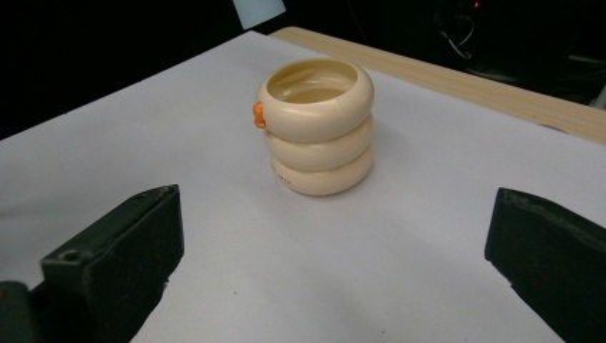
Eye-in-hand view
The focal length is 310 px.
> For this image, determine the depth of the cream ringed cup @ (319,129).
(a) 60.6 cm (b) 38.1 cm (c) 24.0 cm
(c)
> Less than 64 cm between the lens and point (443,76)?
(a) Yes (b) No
(a)
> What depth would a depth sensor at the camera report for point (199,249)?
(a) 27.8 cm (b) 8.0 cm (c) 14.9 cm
(a)
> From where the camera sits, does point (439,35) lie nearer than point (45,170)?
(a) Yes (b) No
(b)
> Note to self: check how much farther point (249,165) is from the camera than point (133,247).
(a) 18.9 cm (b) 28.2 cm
(b)
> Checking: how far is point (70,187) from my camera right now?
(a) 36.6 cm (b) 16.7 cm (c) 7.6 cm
(a)
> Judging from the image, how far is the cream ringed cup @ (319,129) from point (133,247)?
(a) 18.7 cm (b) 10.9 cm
(a)
